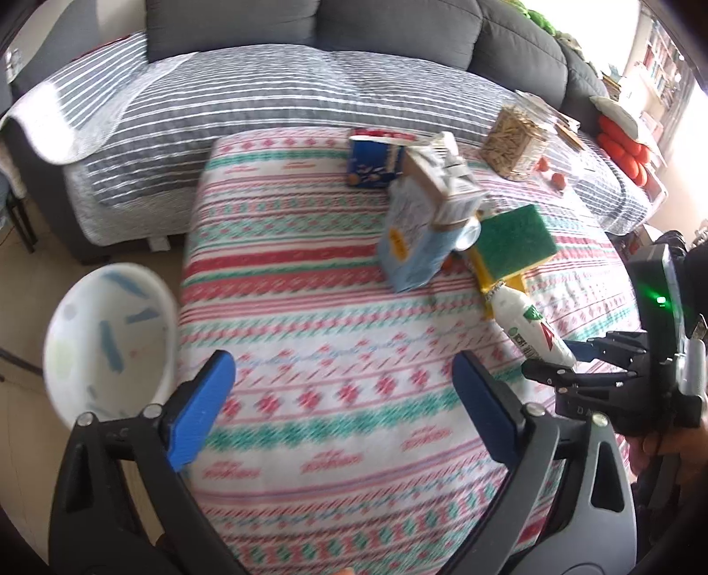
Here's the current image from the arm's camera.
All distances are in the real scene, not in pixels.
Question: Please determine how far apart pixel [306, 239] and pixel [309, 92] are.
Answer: Looks like 27.4 centimeters.

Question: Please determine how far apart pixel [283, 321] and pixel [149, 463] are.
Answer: Looks like 16.4 centimeters.

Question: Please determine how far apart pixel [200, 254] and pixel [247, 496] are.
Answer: Looks like 20.8 centimeters.

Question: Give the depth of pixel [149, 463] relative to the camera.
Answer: The depth is 4.3 centimeters.

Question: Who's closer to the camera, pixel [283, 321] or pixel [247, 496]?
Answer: Looks like pixel [247, 496].

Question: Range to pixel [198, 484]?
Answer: About 12.9 centimeters.

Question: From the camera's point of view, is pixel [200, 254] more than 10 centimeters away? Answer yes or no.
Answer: Yes

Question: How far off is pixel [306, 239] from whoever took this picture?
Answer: Approximately 25.3 centimeters.

